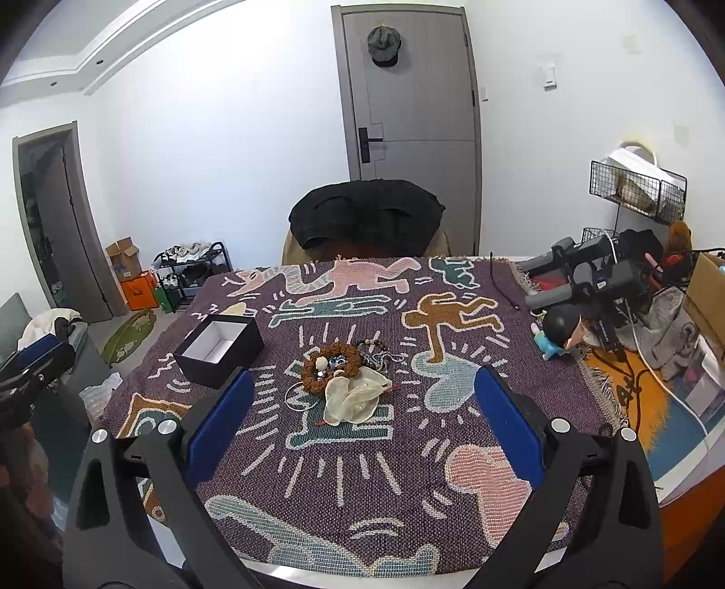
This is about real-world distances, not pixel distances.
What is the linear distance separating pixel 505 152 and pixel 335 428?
157.6 centimetres

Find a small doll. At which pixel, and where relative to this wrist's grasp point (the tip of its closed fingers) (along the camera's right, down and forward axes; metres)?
(559, 333), offset (0.273, 0.024, 0.186)

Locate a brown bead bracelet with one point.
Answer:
(333,367)

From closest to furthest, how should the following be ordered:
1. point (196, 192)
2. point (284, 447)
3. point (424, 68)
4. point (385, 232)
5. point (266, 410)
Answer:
point (284, 447), point (266, 410), point (385, 232), point (424, 68), point (196, 192)

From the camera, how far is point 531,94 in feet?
2.759

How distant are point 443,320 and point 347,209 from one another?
51.2cm

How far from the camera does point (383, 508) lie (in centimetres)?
21.5

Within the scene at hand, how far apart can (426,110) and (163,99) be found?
1963 mm

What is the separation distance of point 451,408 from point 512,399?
0.855ft

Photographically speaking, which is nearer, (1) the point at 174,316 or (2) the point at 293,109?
(2) the point at 293,109

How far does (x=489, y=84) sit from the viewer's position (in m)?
1.194

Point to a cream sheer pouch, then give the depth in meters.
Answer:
(356, 398), 0.319 meters

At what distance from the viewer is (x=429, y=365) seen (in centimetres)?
38.5

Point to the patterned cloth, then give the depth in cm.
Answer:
(385, 453), 27.2 cm

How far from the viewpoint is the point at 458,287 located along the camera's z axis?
1.835 ft

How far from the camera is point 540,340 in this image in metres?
0.370

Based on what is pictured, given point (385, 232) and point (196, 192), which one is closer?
point (385, 232)

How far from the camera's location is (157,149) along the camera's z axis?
5.044ft

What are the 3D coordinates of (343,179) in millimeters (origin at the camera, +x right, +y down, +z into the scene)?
(-133, -737, 1747)

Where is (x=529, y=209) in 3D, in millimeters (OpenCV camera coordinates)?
(804, -391, 1137)

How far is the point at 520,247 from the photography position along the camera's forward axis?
1.284 m

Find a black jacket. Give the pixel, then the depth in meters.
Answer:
[366, 218], 0.844 meters
